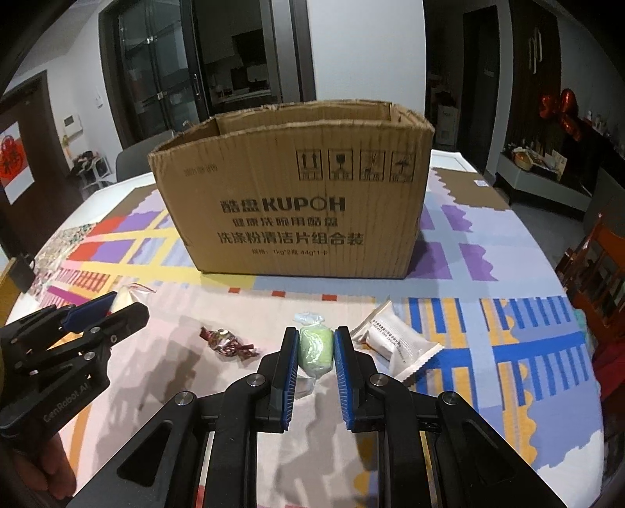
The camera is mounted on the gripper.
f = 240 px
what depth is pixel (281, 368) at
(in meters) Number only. 0.080
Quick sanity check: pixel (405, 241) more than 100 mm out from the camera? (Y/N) Y
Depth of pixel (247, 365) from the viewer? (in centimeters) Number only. 18.5
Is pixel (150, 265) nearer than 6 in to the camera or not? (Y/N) N
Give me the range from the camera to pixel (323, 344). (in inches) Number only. 4.3
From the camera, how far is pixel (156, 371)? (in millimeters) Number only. 180
